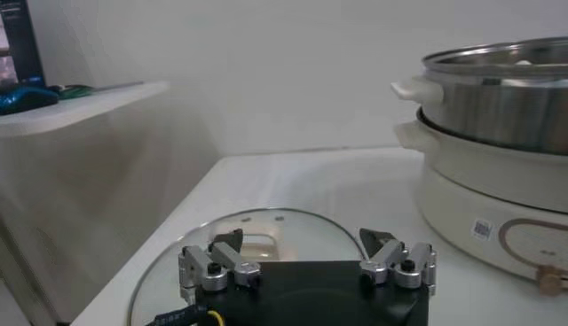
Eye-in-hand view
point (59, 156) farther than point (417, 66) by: 8.5 inches.
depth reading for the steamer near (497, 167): 11.0 inches.
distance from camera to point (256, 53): 25.8 inches.
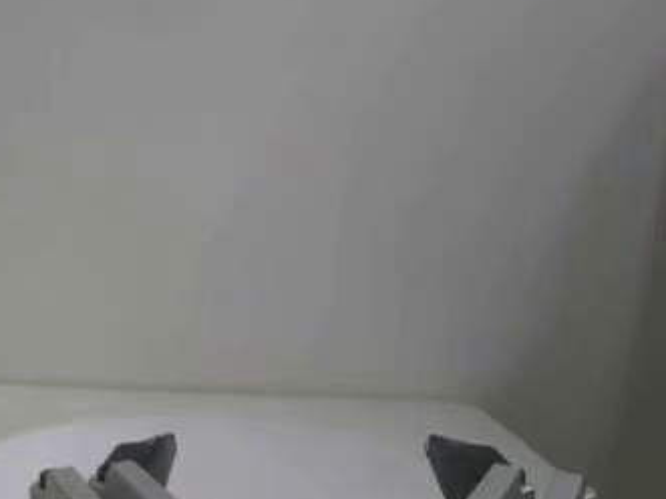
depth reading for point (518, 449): 21.8 inches.
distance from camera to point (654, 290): 28.5 inches.
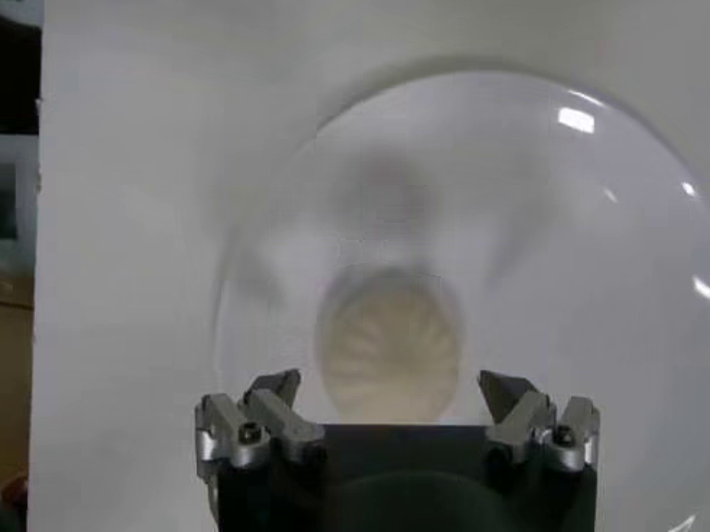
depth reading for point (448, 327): 11.1 inches.
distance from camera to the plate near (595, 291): 11.2 inches.
